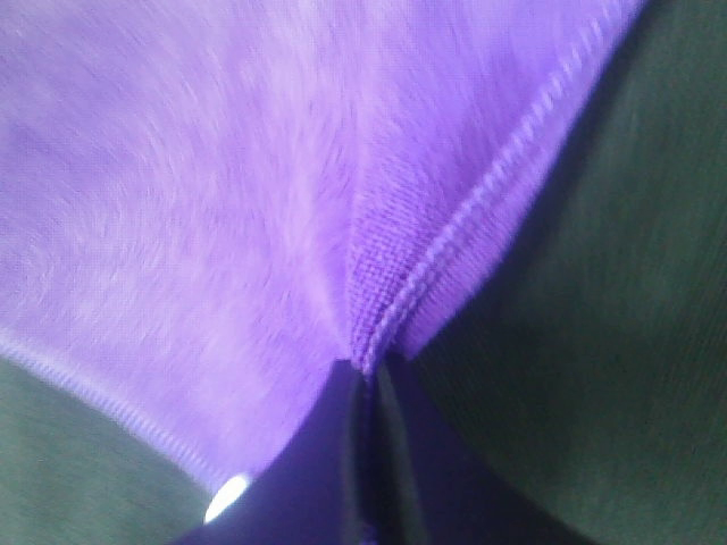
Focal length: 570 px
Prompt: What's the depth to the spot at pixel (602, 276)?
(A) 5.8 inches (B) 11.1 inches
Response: A

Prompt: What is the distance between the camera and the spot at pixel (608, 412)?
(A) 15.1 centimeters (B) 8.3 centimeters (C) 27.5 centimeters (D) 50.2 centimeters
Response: A

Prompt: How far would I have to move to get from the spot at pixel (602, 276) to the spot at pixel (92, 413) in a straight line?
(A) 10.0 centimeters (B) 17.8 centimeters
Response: B

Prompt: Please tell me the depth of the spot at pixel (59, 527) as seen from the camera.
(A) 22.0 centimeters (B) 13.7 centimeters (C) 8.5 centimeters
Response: A

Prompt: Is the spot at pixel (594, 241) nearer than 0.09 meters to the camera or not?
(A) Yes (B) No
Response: B

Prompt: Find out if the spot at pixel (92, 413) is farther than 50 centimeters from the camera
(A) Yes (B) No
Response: B

